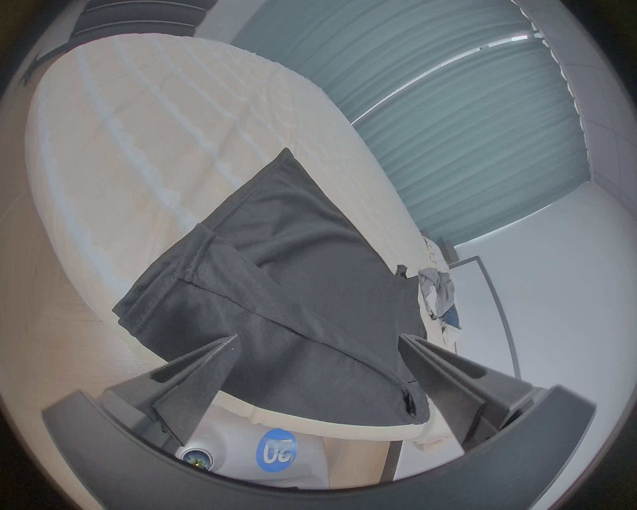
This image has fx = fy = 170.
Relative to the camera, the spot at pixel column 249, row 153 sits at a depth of 20.6 cm.
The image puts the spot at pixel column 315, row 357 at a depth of 17.3 cm.
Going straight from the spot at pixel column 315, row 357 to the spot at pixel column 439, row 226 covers 183.8 cm.
